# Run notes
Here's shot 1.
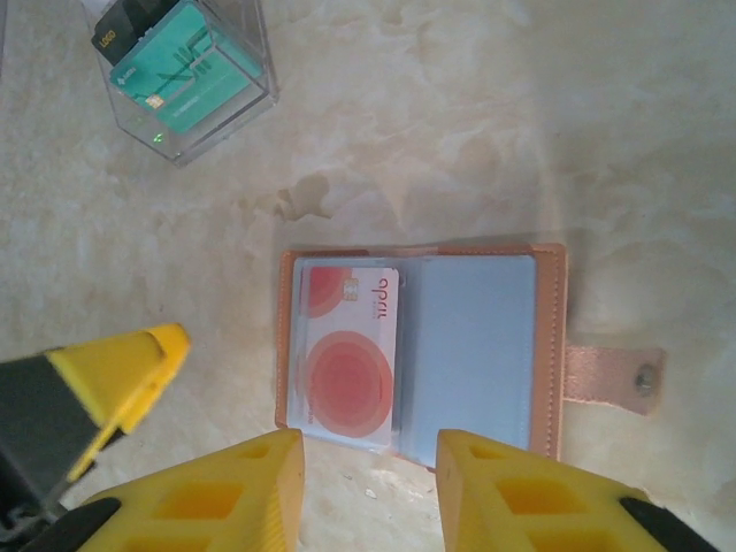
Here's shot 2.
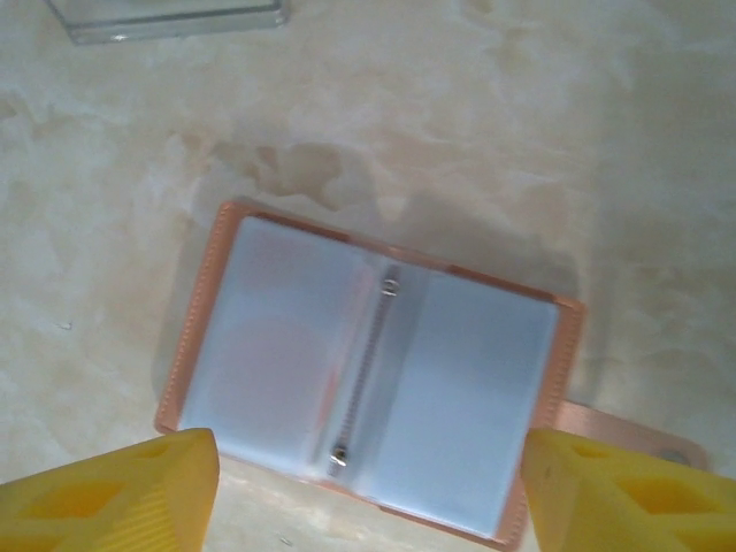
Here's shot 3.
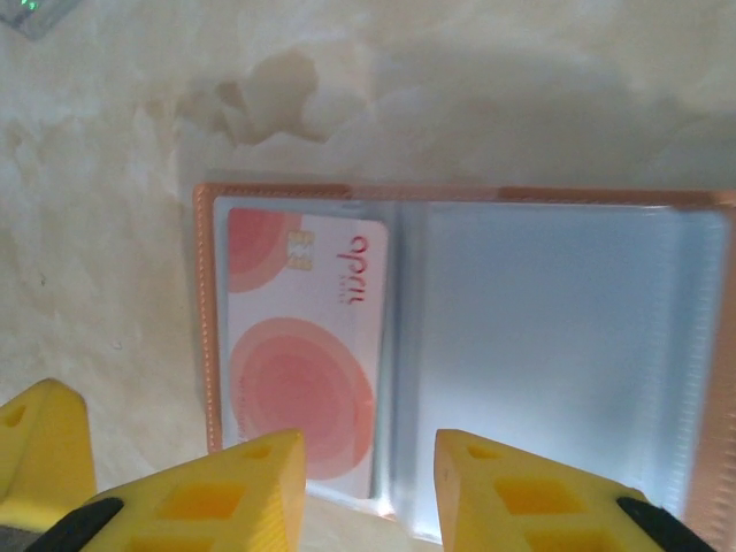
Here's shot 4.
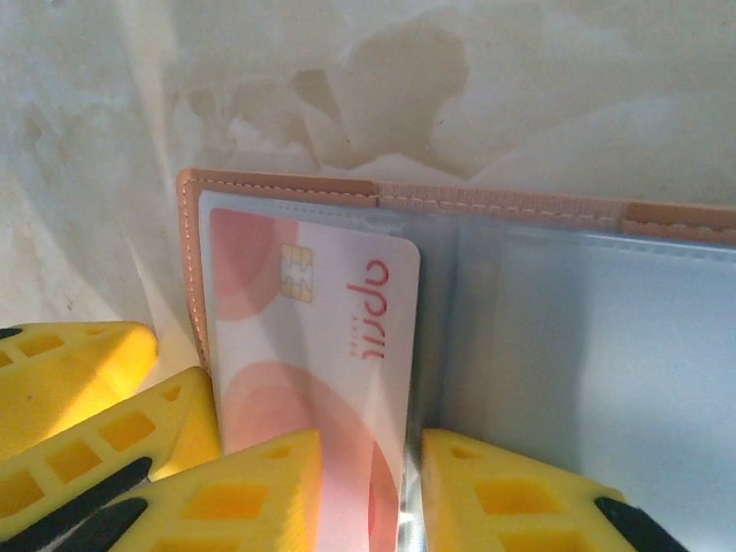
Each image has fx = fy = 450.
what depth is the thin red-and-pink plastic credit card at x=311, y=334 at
Around 9.2 cm.
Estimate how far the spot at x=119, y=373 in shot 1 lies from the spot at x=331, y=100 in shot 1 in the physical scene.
Around 18.2 cm.
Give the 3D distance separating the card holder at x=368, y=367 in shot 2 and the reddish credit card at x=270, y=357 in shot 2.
Around 4.0 cm.
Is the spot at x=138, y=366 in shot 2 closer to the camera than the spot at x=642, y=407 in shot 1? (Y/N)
N.
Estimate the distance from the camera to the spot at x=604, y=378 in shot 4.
Around 7.0 cm.
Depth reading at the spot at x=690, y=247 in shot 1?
Around 16.6 cm.
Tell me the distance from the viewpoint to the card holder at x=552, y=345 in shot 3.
Around 10.8 cm.
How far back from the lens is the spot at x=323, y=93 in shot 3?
Around 13.4 cm.
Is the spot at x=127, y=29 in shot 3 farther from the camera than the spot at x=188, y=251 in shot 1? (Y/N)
N.
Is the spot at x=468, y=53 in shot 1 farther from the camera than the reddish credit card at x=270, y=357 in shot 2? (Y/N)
Y.
